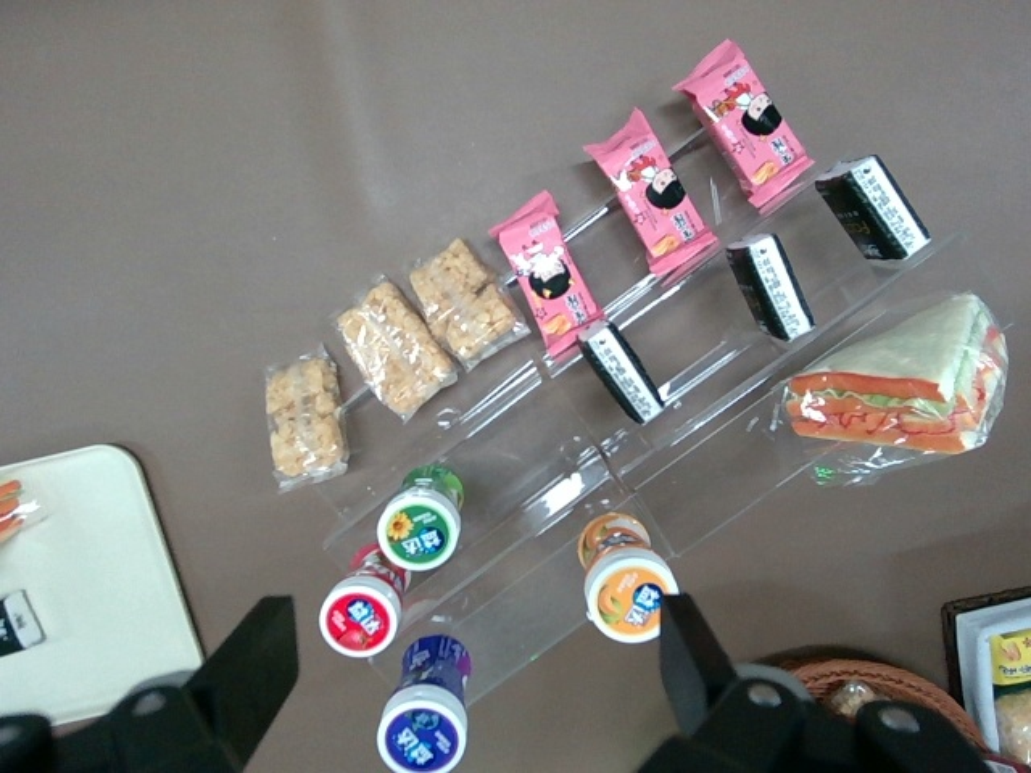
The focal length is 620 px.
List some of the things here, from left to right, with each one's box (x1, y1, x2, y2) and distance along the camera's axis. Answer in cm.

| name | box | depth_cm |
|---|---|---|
| white tray | [0, 446, 203, 723] | 61.0 |
| clear acrylic display stand | [319, 130, 955, 704] | 59.2 |
| pink snack package | [490, 192, 604, 358] | 49.8 |
| black rectangular package | [578, 320, 664, 424] | 43.6 |
| pink snack package | [583, 108, 717, 275] | 49.9 |
| pink snack package | [673, 40, 814, 213] | 48.7 |
| black rectangular package | [727, 234, 815, 341] | 42.7 |
| brown wicker basket | [781, 659, 988, 750] | 58.5 |
| wrapped sandwich | [785, 295, 1008, 454] | 33.2 |
| black rectangular package | [815, 155, 930, 261] | 42.7 |

